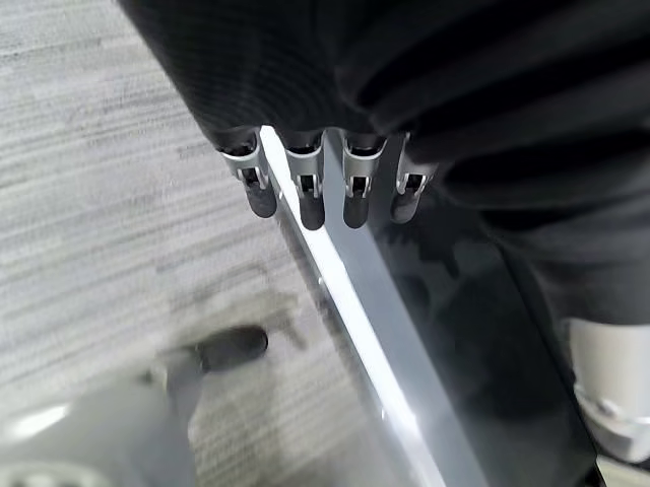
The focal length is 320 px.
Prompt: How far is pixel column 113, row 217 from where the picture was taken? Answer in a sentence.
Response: That's 0.503m.

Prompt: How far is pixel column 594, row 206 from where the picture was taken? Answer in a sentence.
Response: That's 0.060m.

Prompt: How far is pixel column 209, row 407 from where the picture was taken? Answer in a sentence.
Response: That's 0.504m.

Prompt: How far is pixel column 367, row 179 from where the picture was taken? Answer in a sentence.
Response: That's 0.151m.

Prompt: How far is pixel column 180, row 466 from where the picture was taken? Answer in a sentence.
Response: That's 0.211m.

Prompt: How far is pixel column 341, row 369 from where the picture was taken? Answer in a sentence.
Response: That's 0.565m.

